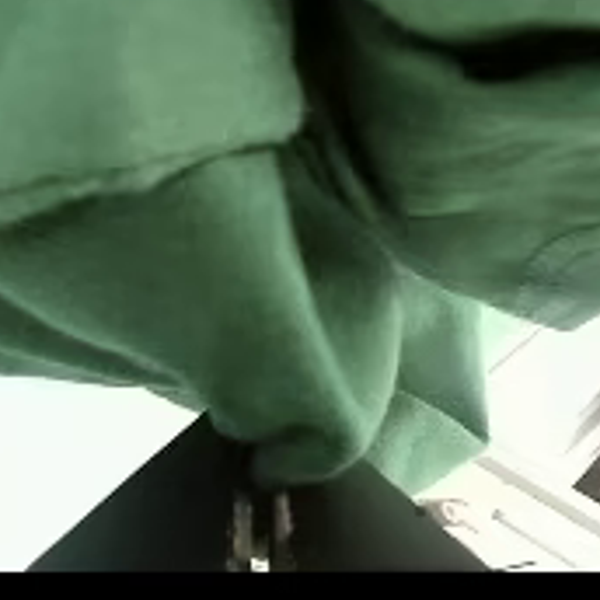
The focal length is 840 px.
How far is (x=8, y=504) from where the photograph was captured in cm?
19.0

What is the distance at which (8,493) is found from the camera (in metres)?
0.189

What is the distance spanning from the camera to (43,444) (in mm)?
191

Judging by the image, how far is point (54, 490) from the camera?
199mm
